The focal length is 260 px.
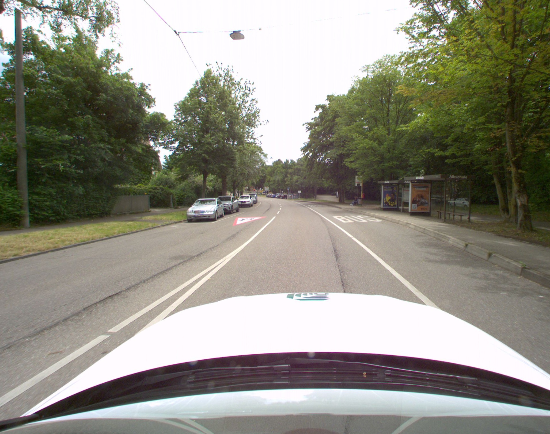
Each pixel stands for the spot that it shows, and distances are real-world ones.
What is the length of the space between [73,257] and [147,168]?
13.4 metres

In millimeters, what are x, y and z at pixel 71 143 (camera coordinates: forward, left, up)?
(14127, 10113, 3723)

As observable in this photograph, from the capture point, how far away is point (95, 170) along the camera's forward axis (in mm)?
14850

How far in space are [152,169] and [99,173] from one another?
4766 millimetres

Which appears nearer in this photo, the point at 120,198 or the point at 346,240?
the point at 346,240

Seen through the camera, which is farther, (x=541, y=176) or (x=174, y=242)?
(x=541, y=176)

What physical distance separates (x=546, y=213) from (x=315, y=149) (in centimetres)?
2935

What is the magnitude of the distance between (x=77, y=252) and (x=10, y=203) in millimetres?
6551

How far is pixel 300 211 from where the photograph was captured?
73.2 ft

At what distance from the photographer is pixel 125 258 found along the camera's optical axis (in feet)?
24.1

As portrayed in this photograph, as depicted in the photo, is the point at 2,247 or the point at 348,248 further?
the point at 2,247

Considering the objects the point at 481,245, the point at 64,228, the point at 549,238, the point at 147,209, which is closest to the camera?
the point at 481,245

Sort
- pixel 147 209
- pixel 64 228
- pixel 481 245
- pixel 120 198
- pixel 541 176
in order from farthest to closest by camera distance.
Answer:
pixel 147 209
pixel 120 198
pixel 541 176
pixel 64 228
pixel 481 245

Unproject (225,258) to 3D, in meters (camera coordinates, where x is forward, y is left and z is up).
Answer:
(6.77, 1.17, -1.00)

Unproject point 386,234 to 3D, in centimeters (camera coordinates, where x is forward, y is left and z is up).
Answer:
(913, -410, -63)

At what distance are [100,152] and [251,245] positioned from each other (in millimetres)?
11634

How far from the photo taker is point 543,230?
8.46 m

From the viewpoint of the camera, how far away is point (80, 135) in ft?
52.3

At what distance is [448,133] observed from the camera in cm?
1148

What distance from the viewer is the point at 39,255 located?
26.7 ft

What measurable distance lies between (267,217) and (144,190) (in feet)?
48.2

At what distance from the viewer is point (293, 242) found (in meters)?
8.36

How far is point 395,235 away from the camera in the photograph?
29.3ft
